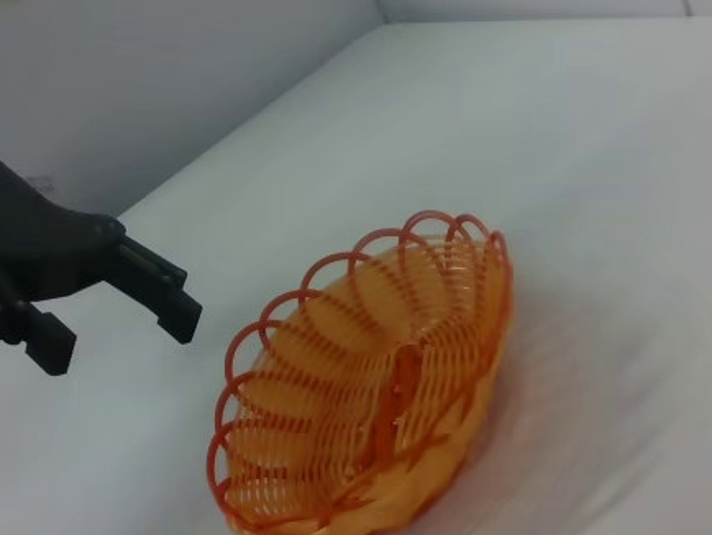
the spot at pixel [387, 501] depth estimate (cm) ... 34.3
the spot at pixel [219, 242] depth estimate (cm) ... 70.8
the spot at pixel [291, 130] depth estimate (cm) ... 83.2
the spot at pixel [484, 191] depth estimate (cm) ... 56.8
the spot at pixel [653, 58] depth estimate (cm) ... 60.1
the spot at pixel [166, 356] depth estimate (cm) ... 59.9
